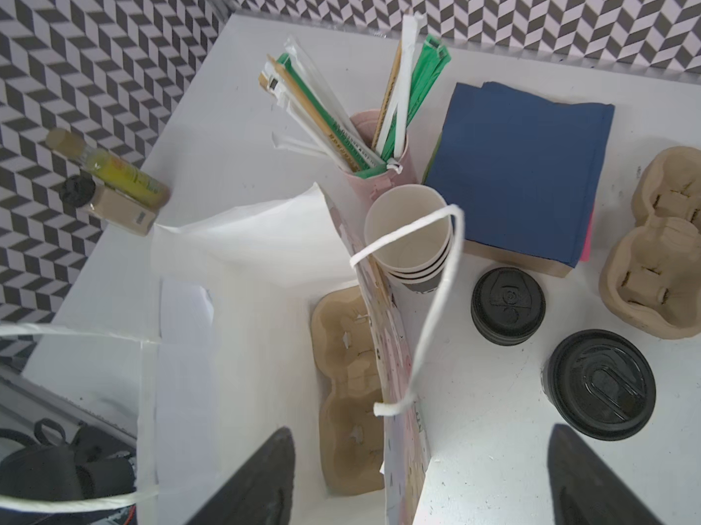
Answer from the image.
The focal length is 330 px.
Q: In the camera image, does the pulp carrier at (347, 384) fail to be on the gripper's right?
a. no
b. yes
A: b
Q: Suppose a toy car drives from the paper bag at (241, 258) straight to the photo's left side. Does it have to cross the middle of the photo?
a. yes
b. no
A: b
